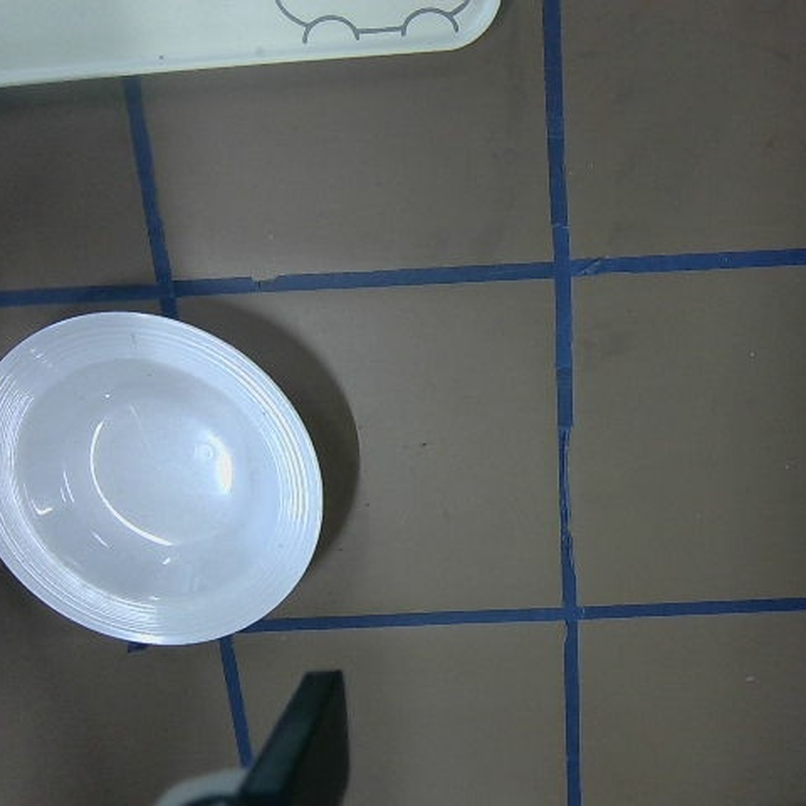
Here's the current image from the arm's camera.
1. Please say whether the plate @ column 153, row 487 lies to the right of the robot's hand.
No
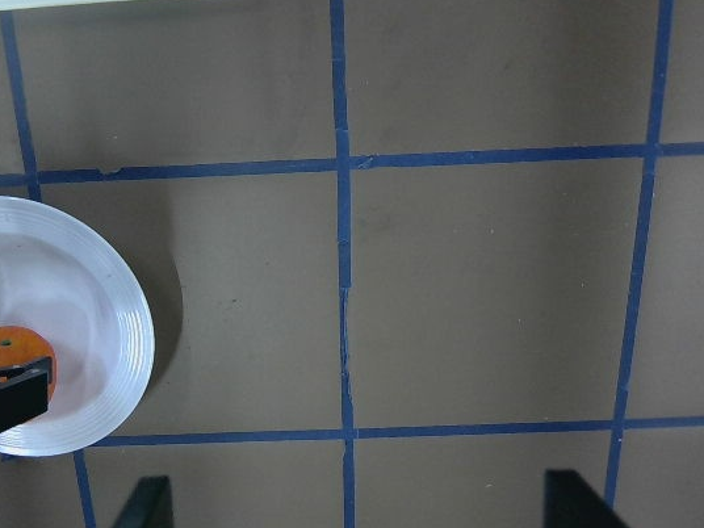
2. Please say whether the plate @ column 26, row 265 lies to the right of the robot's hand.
No
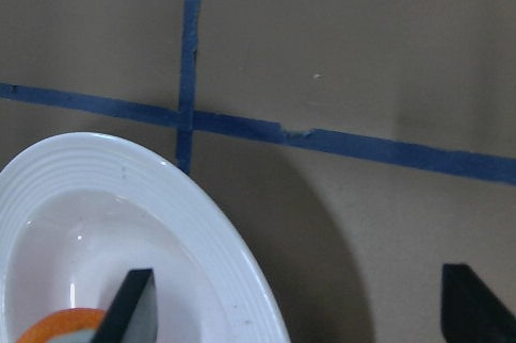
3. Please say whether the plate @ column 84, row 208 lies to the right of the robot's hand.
No
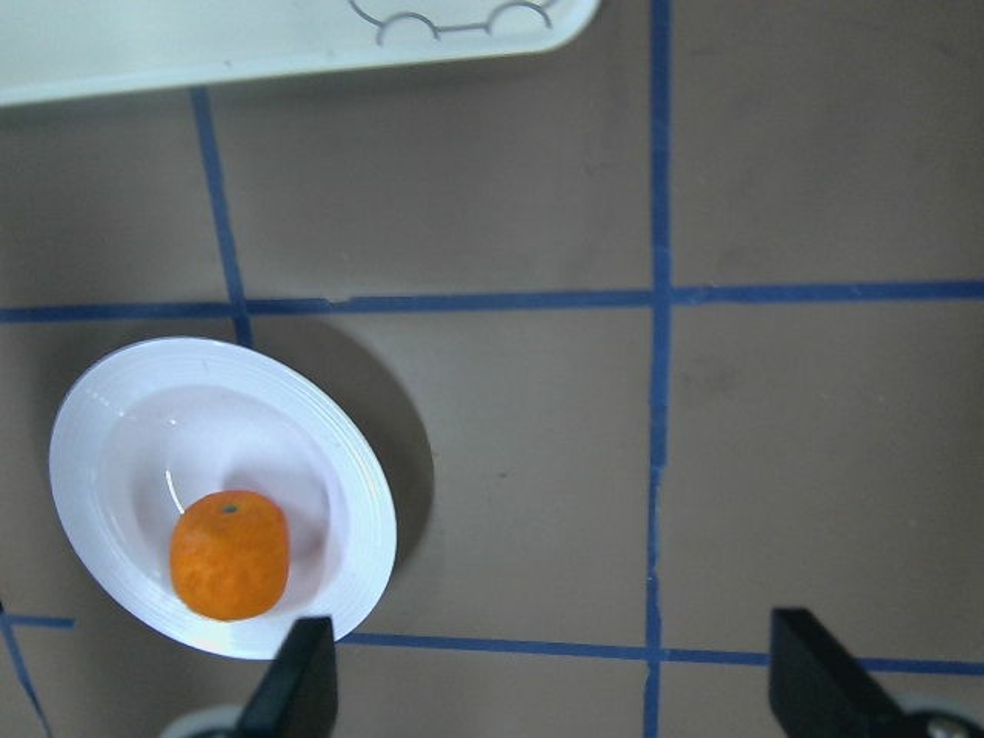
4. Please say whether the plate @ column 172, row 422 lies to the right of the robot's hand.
No
